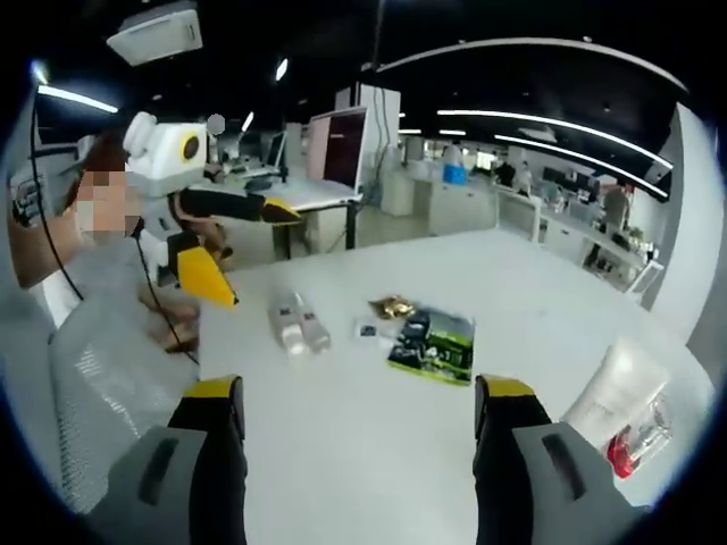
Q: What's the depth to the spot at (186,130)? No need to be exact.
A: 0.14 m
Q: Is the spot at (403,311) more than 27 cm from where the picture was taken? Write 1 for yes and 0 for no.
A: 1
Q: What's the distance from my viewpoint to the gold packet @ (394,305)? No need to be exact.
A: 0.41 m
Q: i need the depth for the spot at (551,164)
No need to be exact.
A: 3.25 m
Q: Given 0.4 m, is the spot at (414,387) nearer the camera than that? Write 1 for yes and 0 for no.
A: 1
